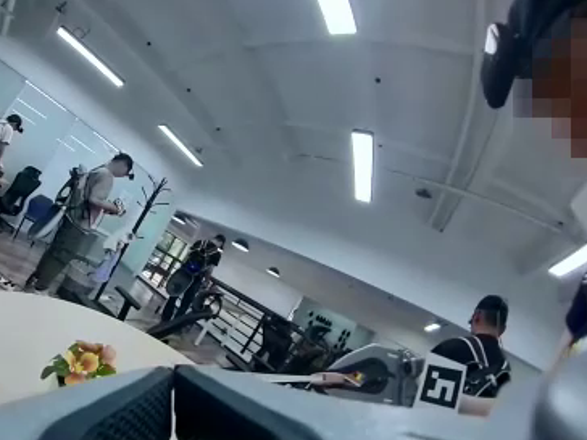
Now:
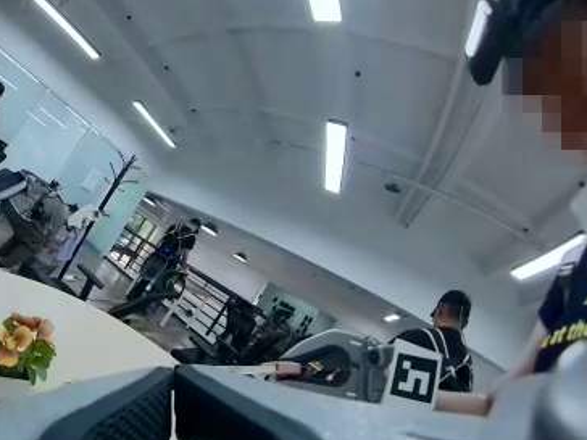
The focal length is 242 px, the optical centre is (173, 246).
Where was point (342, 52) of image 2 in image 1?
[361, 60]
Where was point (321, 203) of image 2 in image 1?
[352, 213]
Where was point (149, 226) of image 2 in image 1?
[179, 244]
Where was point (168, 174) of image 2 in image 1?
[196, 193]
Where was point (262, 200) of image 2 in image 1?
[292, 214]
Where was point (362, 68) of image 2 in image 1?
[381, 74]
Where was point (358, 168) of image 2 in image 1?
[387, 175]
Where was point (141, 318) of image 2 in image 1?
[177, 337]
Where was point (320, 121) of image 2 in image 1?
[344, 132]
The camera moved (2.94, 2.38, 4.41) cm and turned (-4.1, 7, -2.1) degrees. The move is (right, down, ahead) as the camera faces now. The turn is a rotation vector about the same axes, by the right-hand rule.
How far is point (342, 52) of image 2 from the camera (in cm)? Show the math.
Match in image 1: (361, 60)
Lens distortion: too large to triangulate
Depth by eye ~ 178.5 cm
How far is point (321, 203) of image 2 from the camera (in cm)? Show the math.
Match in image 1: (352, 213)
Lens distortion: too large to triangulate
Depth by eye ~ 391.5 cm
